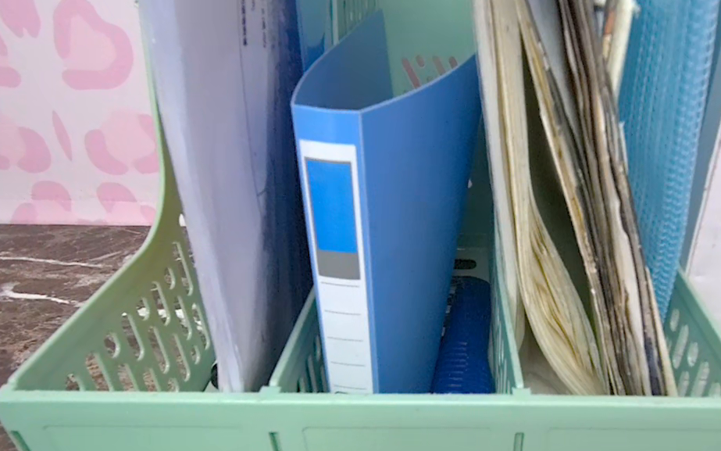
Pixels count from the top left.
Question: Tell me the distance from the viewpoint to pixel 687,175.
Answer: 5.4 inches

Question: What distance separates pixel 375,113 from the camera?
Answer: 6.2 inches

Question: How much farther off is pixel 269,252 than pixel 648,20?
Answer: 1.9 inches

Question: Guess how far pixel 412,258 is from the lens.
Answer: 8.0 inches

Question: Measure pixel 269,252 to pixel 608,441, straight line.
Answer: 5.0 inches

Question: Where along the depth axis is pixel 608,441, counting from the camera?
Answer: 6.0 inches

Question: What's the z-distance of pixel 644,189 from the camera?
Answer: 6.0 inches

